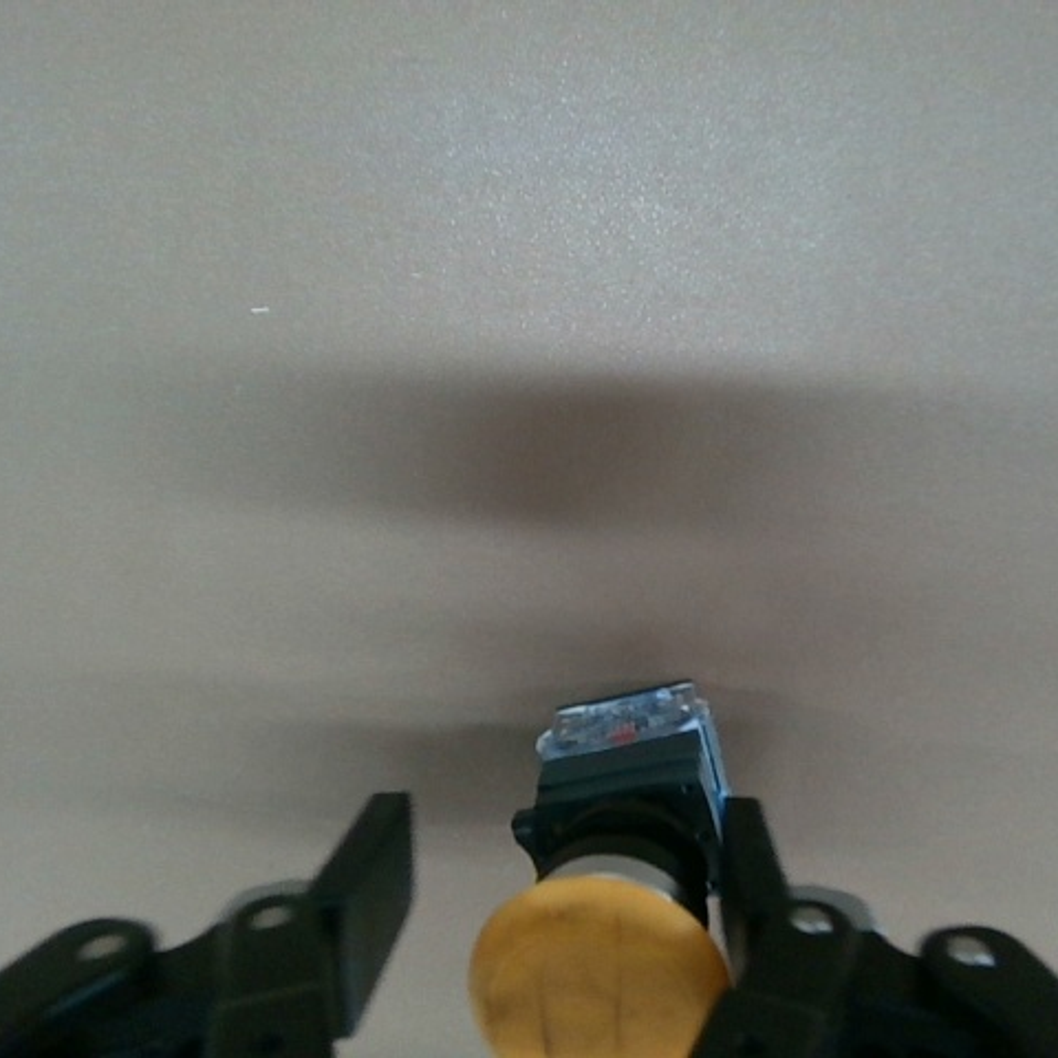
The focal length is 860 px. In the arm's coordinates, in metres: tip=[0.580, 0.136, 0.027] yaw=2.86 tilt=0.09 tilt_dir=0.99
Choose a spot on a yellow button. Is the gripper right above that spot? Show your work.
Yellow button: at (589, 968)
Where the gripper would land: (571, 842)
Gap right in the image: about 0.006 m
Gap up in the image: about 0.007 m (measured parallel to the ground, though from here the point appears below the landing spot)
Image right, in the arm's axes = (cos(yaw), sin(yaw)) = (cos(2.86), sin(2.86)) = (-0.961, 0.278)
Image up, in the arm's axes = (-sin(yaw), cos(yaw)) = (-0.278, -0.961)
Move = gap right * image right + gap up * image up = 0.006 * (-0.961, 0.278) + 0.007 * (-0.278, -0.961) = (-0.008, -0.005) m
New position = tip + move = (0.580, 0.136) + (-0.008, -0.005) = (0.572, 0.131) m
Distance to move = sqrt((-0.008)^2 + (-0.005)^2) = 0.009 m
Lined up (within 0.02 m)? 0.009 < 0.02, so yes
